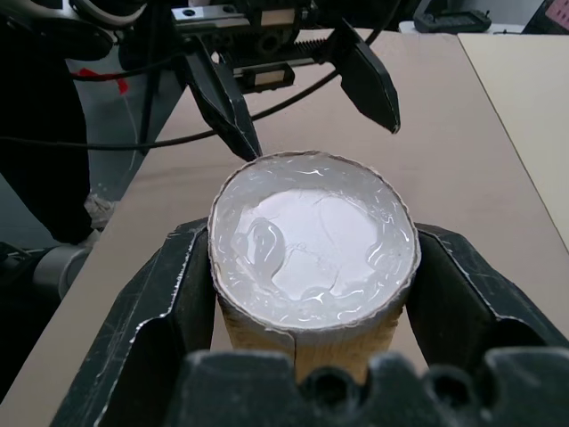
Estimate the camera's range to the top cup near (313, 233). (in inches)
The top cup near (313, 233) sits about 3.6 in away.

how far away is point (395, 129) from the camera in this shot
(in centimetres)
17.6 cm from the camera.

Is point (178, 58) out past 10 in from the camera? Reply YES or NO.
NO

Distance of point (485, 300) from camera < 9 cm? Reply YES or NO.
YES

